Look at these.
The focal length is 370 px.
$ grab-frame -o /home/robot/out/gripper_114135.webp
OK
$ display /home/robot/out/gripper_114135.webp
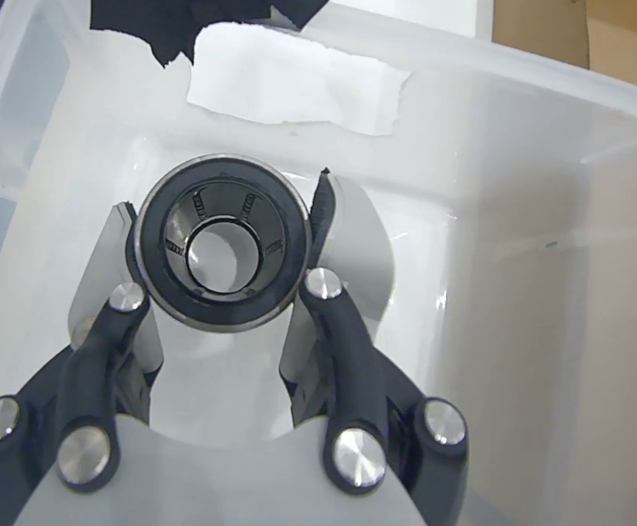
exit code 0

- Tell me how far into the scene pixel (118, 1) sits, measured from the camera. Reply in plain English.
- Pixel (118, 1) sits about 8.2 centimetres away.
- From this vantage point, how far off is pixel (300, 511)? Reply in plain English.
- I'd estimate 5.8 centimetres.
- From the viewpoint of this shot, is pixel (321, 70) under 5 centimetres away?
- No
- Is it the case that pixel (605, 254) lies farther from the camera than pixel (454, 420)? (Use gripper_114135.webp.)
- Yes
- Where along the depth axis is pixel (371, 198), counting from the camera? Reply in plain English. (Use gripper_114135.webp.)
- Around 19.1 centimetres.
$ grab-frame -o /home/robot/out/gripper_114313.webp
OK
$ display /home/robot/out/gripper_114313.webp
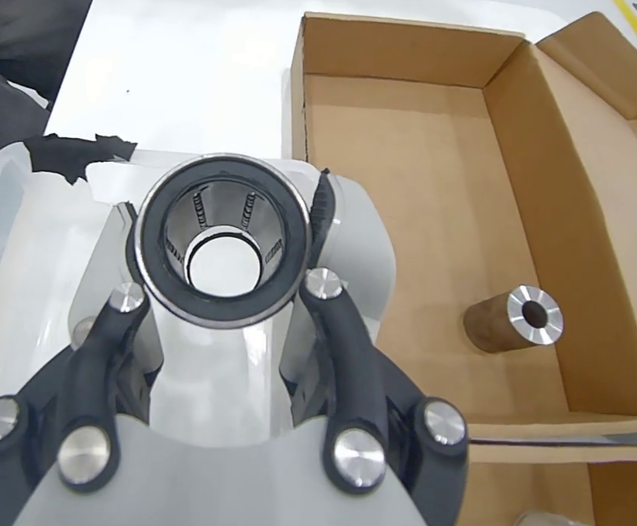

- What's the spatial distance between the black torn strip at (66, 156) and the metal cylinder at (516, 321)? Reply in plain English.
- Somewhere around 29.7 centimetres.
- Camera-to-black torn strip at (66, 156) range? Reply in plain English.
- The camera is 18.0 centimetres from the black torn strip at (66, 156).
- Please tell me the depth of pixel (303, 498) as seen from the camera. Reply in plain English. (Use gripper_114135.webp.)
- Pixel (303, 498) sits about 5.9 centimetres away.
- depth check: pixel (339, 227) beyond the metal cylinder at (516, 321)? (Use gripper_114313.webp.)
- No
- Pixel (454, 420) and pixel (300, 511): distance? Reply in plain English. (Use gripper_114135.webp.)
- Close to 3.6 centimetres.
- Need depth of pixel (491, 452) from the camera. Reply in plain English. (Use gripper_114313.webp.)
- Somewhere near 22.0 centimetres.
